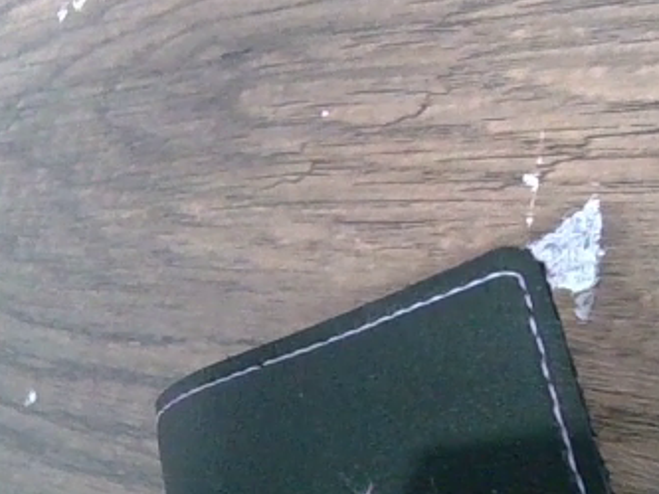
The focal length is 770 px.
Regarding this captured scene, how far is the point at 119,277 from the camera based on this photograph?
17.4cm

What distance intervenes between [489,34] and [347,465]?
0.08 metres

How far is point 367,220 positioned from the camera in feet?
0.47

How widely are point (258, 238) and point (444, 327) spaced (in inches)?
2.37

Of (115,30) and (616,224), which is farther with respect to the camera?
(115,30)

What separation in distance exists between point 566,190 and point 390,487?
0.06 metres

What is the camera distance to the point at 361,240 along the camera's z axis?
0.14 metres

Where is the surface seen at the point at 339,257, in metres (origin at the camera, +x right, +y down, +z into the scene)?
(0.002, 0.002, 0.144)

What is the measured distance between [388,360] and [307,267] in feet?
0.14

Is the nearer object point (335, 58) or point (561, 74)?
point (561, 74)

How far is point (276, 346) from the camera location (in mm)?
121

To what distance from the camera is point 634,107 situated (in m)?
0.12

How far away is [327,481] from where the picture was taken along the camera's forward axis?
11.1 cm

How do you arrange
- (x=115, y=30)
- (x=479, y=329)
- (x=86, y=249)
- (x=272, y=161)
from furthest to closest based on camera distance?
(x=115, y=30)
(x=86, y=249)
(x=272, y=161)
(x=479, y=329)

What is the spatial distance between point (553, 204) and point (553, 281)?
0.01 m

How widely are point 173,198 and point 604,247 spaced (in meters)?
0.10

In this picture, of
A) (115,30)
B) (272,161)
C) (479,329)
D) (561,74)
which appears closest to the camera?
(479,329)

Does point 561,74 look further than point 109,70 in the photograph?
No

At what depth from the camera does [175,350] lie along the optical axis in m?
0.16

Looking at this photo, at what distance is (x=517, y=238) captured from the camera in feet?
0.42

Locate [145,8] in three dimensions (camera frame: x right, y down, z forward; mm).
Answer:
(-46, -60, 201)

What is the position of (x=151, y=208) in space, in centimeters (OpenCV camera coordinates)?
(-3.9, -0.8, 17.6)

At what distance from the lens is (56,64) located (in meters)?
0.21
